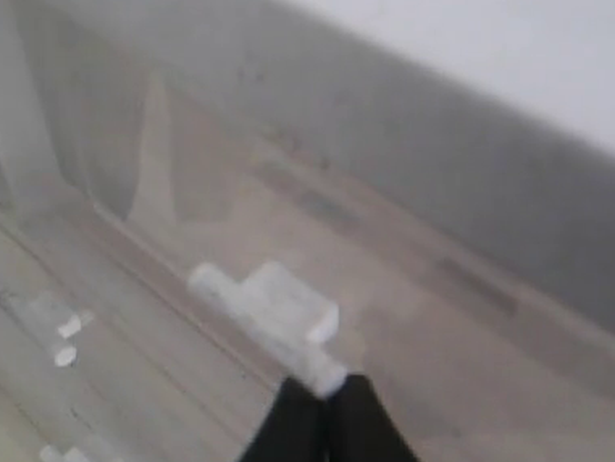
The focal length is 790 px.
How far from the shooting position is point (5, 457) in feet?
1.01

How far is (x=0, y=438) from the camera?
31.3 cm

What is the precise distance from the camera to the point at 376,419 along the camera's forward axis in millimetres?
100

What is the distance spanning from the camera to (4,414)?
12.65 inches
